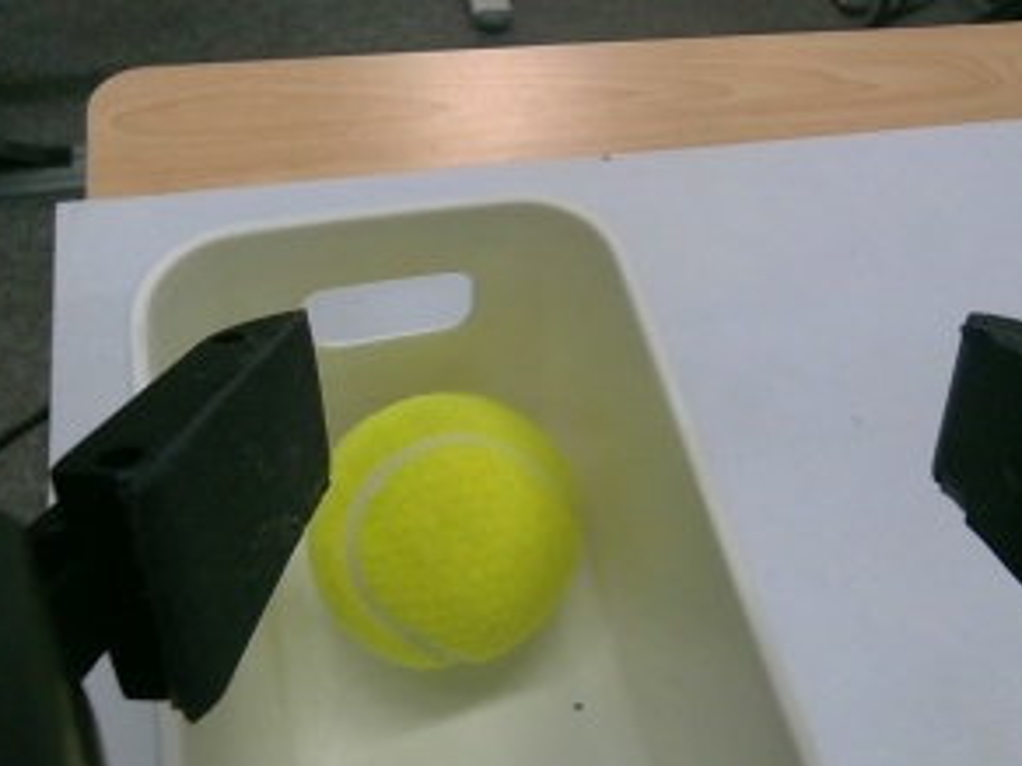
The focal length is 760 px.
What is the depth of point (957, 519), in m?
0.257
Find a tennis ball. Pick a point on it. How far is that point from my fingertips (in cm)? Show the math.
Where the fingertips would meet: at (618, 387), depth ≈ 10.8 cm
Tennis ball: at (442, 547), depth ≈ 16.7 cm
Forward = object depth - fingertip depth = 16.7 - 10.8 = 5.9 cm
Right of the fingertips ≈ -3.6 cm
Down from the fingertips ≈ 3.3 cm
Total distance = √(forward² + right² + down²) = √(5.9² + (-3.6)² + 3.3²) = 7.7 cm
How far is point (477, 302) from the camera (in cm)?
19.2
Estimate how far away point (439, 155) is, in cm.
33.6
